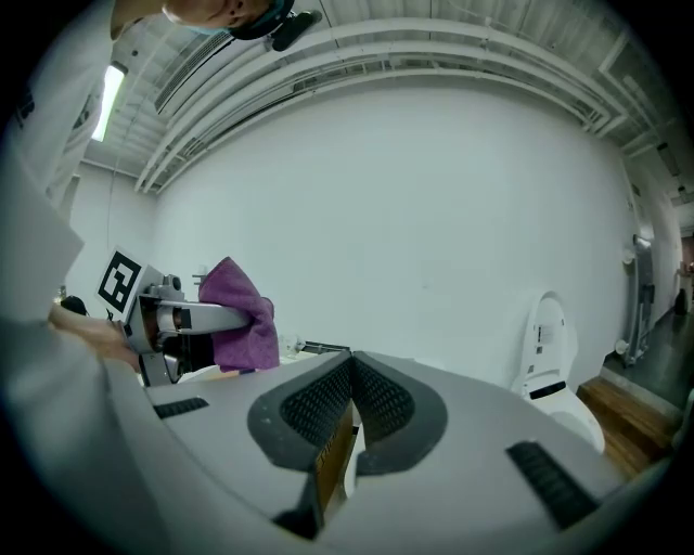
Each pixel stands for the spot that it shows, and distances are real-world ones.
How distant is the point at (369, 270) from the point at (464, 195)? Round it. Answer in a sentence. I'd say 67cm.
which of the point at (328, 219) and the point at (448, 227) does the camera see from farther away
Answer in a sentence. My answer is the point at (328, 219).
Depth estimate for the point at (433, 259), please. Round it. Tell me briefly. 78cm from the camera.
The point at (464, 195): less than 200cm from camera? (Y/N) Y
what depth is the point at (342, 338) at
Round it. Tell me briefly. 90cm or so.
I'd like the distance from the camera to the point at (369, 270). Round it. Answer in a sentence. Its depth is about 87cm.
How far does the camera sit from the point at (488, 232)? Round it. Tell me briefly. 70cm, roughly.
